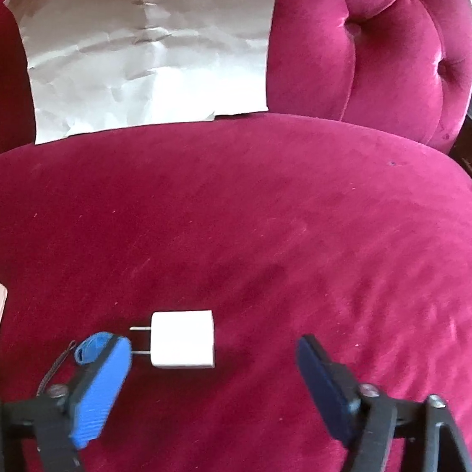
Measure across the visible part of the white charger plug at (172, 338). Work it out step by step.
Real size ~ 2.8 cm
Edge pixels: (172, 311), (174, 368)
Size in the image = sqrt((174 - 172)**2 + (368 - 311)**2) = 57 px
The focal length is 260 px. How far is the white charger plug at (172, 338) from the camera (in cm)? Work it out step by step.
Depth = focal length * real size / size in the image = 260 * 2.8 / 57 = 12.8 cm
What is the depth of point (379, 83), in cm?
23.2
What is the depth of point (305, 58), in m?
0.224
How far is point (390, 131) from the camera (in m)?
0.285
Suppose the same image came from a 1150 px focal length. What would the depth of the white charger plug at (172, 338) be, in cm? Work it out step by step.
Depth = focal length * real size / size in the image = 1150 * 2.8 / 57 = 56.5 cm
